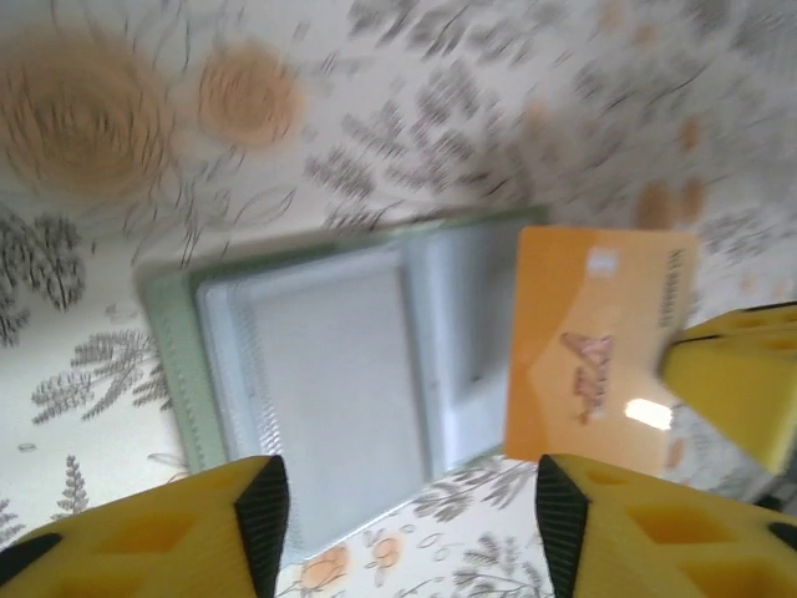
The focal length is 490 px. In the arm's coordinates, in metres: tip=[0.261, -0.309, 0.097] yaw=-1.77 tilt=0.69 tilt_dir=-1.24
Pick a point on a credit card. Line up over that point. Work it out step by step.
Credit card: at (598, 349)
Where the gripper would land: (274, 387)
Offset right in the image: about 0.092 m
Offset up in the image: about 0.008 m
Image right, in the arm's axes = (cos(yaw), sin(yaw)) = (cos(-1.77), sin(-1.77)) = (-0.198, -0.980)
Image up, in the arm's axes = (-sin(yaw), cos(yaw)) = (0.980, -0.198)
Move = offset right * image right + offset up * image up = 0.092 * (-0.198, -0.980) + 0.008 * (0.980, -0.198) = (-0.010, -0.092) m
Target = tip + move = (0.261, -0.309) + (-0.010, -0.092) = (0.251, -0.401) m
Distance to move = sqrt((-0.010)^2 + (-0.092)^2) = 0.093 m
Already lined up (within 0.02 m)? 0.093 >= 0.02, so no
